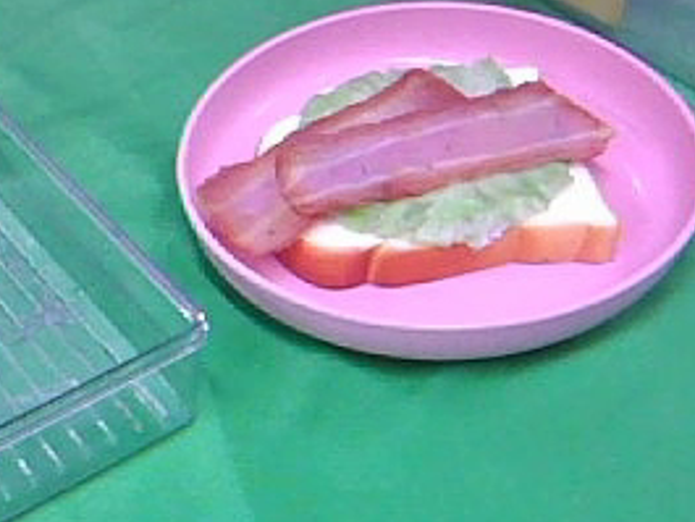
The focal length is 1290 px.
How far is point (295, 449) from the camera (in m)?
0.467
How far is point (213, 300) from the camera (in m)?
0.519
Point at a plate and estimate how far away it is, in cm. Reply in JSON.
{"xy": [502, 310], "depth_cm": 49.9}
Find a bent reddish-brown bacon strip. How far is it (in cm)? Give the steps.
Location: (517, 127)
Opposite edges: (279, 181), (592, 114)
Span in the image = sqrt((592 - 279)^2 + (181 - 114)^2) = 320 px
Real span ≈ 13.3 cm
Distance = focal length * real span / span in the image = 1290 * 13.3 / 320 = 53.6 cm
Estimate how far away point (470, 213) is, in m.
0.502
